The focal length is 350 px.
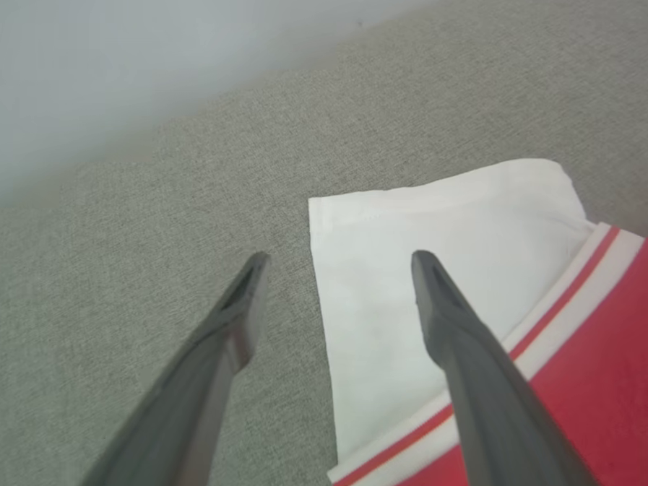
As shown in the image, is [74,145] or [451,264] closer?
[451,264]

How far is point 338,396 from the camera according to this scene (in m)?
0.15

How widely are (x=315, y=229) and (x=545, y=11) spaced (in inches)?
10.51

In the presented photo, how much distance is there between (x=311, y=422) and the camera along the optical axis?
14.8cm

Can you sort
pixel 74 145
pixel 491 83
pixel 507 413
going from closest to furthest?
pixel 507 413 → pixel 491 83 → pixel 74 145

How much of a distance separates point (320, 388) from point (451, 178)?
0.432 feet

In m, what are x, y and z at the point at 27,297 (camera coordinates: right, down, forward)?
(-0.167, 0.031, 0.197)

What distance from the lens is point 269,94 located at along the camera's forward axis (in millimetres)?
254

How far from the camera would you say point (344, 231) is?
186 millimetres

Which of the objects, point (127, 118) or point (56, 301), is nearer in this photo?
point (56, 301)

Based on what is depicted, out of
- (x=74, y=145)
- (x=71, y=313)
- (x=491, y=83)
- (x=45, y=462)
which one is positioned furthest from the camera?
(x=74, y=145)

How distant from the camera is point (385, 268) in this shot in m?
0.17

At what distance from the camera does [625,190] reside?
0.18 metres

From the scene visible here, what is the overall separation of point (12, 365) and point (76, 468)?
69mm

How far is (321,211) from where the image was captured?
0.19 meters

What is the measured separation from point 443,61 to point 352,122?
0.09m

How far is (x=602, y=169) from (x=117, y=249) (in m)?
0.28

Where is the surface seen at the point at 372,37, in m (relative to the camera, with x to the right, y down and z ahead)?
(0.038, -0.162, 0.276)

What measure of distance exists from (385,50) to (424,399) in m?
0.24

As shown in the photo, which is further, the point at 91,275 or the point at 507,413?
the point at 91,275

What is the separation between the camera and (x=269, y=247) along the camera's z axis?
0.19m

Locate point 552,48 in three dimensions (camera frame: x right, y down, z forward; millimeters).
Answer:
(165, -141, 245)

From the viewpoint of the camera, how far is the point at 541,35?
10.01 inches
